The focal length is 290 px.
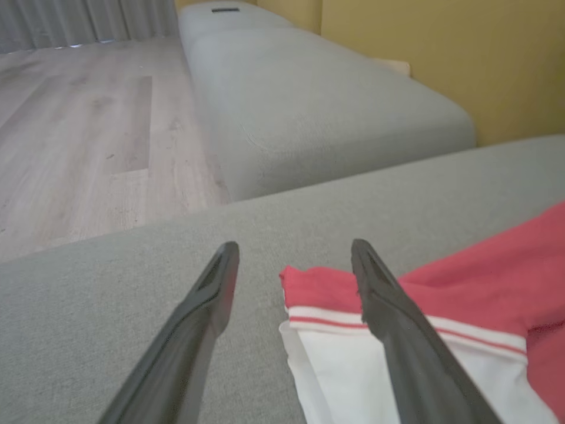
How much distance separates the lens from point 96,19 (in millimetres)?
2779

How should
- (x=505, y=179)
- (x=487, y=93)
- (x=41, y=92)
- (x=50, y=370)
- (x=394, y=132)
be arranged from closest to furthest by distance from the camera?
(x=50, y=370)
(x=505, y=179)
(x=394, y=132)
(x=487, y=93)
(x=41, y=92)

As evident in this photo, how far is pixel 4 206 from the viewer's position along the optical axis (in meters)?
0.950

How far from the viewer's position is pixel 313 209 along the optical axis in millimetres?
347

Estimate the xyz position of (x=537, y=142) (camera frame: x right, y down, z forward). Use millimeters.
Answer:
(471, -130, 505)

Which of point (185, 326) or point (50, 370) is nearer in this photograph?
point (185, 326)

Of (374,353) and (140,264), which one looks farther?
(140,264)

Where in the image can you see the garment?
(505, 282)

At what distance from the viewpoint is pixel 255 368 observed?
0.201 metres

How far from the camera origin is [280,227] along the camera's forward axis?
320 millimetres

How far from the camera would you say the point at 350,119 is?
0.588 m

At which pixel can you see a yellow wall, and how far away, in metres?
(475,53), 0.675 metres

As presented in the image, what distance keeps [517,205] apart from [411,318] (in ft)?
1.196

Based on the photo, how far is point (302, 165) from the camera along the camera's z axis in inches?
21.34

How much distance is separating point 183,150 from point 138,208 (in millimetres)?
373

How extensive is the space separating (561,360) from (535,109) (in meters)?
0.634

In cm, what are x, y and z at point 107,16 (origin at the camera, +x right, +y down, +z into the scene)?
(-166.3, -187.0, 279.3)

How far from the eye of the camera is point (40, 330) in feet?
0.776

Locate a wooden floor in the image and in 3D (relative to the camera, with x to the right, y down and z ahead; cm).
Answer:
(64, 129), at (-102.8, -38.8, 138.0)

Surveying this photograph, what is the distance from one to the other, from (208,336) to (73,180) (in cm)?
124.4
